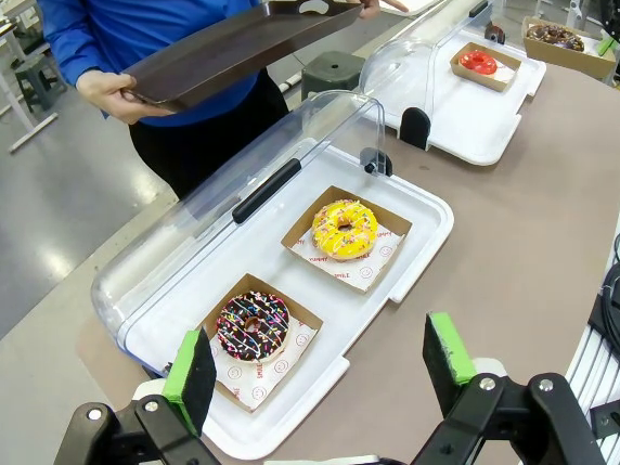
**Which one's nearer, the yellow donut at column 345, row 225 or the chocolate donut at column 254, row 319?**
the chocolate donut

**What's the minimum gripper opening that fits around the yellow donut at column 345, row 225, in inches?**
3.5 inches

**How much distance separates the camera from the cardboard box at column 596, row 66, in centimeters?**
42.9 centimeters

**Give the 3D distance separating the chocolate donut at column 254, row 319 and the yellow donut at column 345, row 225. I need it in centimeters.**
18.7 centimeters

